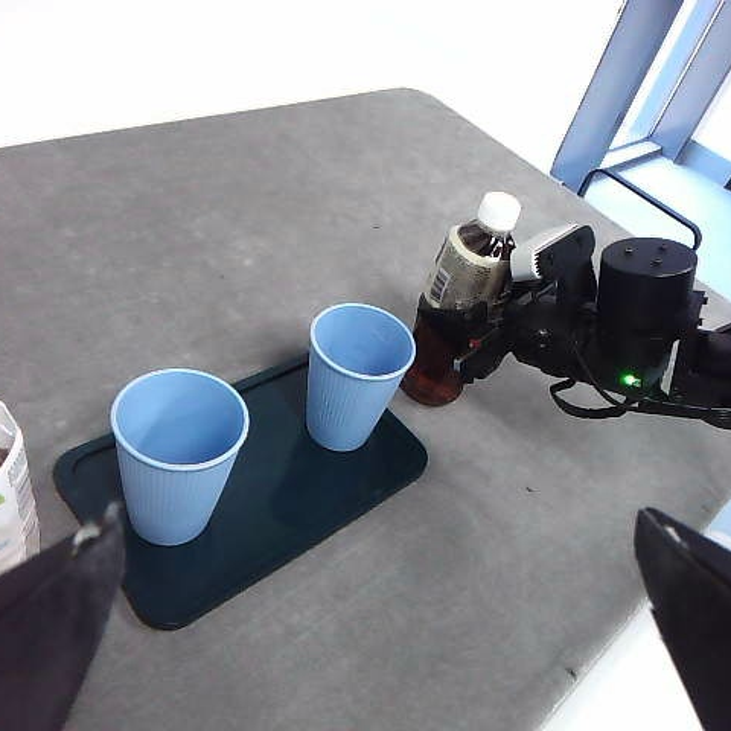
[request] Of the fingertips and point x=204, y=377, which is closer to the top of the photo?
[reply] Point x=204, y=377
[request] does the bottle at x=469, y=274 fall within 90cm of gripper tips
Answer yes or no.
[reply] Yes
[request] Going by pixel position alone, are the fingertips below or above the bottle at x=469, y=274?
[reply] Below
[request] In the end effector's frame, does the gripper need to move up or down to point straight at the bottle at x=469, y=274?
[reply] Down
